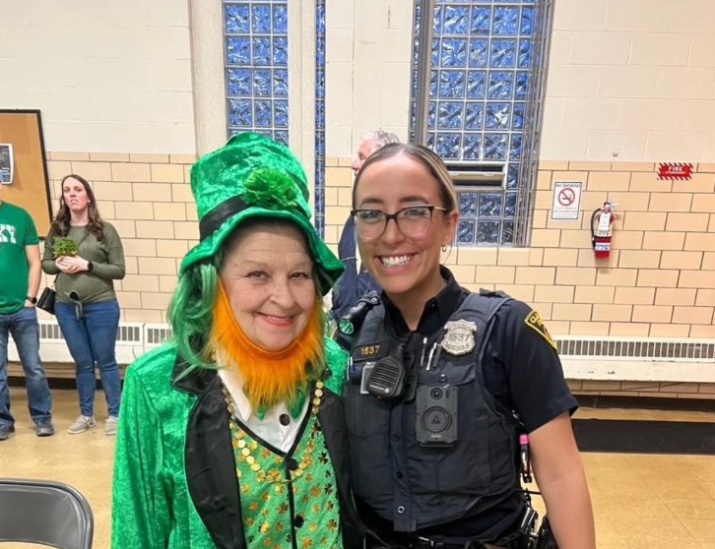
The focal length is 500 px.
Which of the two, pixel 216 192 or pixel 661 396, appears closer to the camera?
pixel 216 192

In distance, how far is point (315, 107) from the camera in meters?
3.81

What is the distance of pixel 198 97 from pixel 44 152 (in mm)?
1278

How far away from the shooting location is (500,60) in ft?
12.6

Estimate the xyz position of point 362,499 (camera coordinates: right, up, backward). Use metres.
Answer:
(0.01, -0.51, -1.14)

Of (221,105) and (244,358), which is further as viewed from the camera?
(221,105)

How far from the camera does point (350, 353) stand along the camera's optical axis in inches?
50.7

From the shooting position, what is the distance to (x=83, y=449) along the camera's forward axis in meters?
3.30

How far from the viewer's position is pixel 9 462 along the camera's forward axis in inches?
123

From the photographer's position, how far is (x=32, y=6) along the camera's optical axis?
3.64 metres

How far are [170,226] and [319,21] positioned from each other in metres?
1.94

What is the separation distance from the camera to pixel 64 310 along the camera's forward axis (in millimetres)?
3395

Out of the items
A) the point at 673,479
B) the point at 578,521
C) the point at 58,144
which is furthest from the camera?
the point at 58,144

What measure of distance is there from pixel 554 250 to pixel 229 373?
11.2 feet

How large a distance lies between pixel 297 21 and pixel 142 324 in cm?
268

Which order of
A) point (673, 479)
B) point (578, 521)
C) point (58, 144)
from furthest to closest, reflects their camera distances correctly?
point (58, 144) → point (673, 479) → point (578, 521)

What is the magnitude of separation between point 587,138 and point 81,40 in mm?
3828

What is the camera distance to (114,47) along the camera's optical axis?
12.1 feet

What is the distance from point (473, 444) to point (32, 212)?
4.19 metres

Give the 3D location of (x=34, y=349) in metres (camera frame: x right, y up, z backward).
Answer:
(-2.26, -0.53, -3.48)

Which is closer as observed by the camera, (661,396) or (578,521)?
(578,521)

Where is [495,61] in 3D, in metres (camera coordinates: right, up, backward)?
(1.05, 1.62, -3.85)

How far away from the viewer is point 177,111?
379cm
